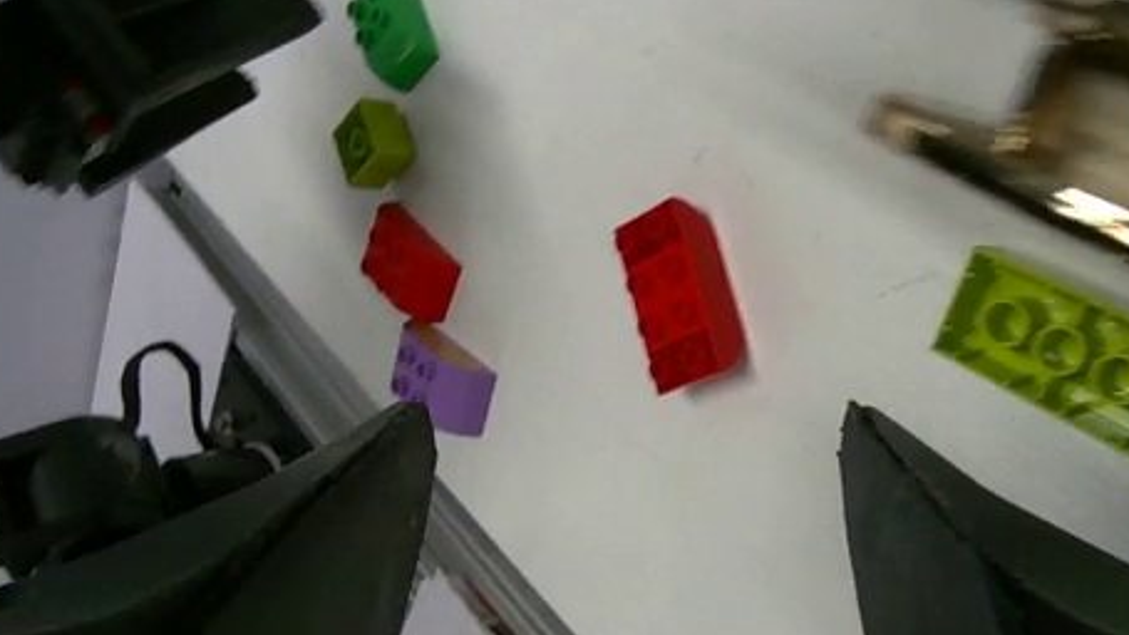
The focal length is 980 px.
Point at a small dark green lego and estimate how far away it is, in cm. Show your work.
Location: (388, 16)
Edges: (358, 42), (428, 17)
Apparent span = sqrt((428 - 358)**2 + (42 - 17)**2) = 74 px
True span ~ 3.6 cm
Depth = focal length * true span / apparent span = 980 * 3.6 / 74 = 47.7 cm
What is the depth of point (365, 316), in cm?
50.5
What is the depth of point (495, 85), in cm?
42.8
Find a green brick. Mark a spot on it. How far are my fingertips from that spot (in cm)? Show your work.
Where the fingertips would meet: pixel (636, 425), depth ~ 14.9 cm
Green brick: pixel (1100, 365), depth ~ 24.4 cm
Forward = object depth - fingertip depth = 24.4 - 14.9 = 9.5 cm
Right of the fingertips ~ 11.3 cm
Down from the fingertips ~ -0.4 cm
Distance = sqrt(forward**2 + right**2 + down**2) = sqrt(9.5**2 + 11.3**2 + (-0.4)**2) = 14.8 cm
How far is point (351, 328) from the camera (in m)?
0.517
